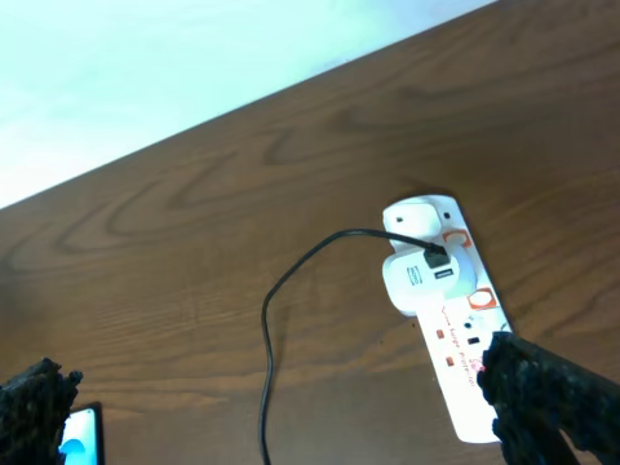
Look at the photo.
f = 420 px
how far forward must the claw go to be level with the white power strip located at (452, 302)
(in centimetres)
22.0 cm
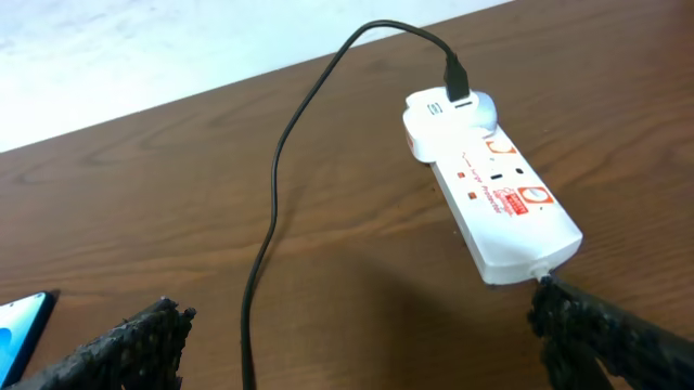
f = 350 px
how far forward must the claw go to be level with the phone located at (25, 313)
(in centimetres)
15.6 cm
